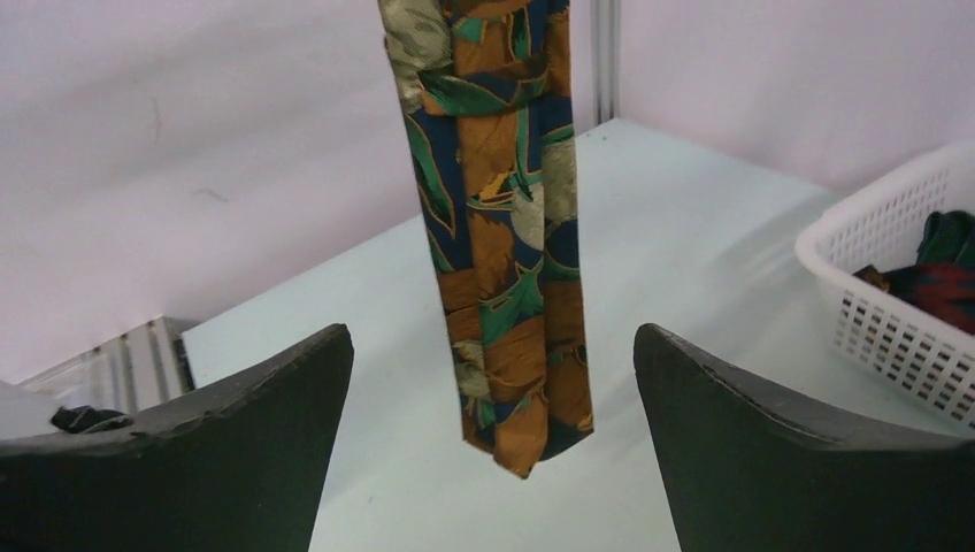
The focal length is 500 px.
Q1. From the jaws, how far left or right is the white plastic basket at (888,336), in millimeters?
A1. Close to 281 mm to the right.

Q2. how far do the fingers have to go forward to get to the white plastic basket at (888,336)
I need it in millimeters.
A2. Estimated 105 mm.

